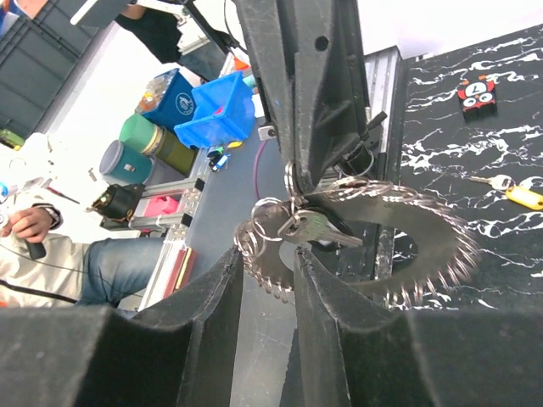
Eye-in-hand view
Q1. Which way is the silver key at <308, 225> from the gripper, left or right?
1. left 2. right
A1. 2

